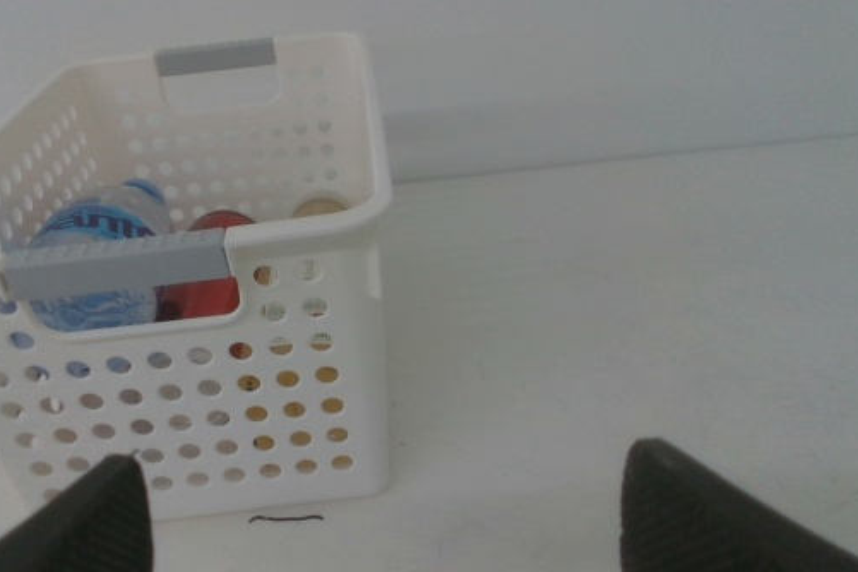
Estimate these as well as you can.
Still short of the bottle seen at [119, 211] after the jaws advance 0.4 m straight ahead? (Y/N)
N.
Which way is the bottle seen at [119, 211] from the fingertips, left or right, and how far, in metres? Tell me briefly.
Roughly 0.118 m left for the bottle seen at [119, 211].
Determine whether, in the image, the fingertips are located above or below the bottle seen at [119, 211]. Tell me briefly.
The fingertips appear below the bottle seen at [119, 211] in the image.
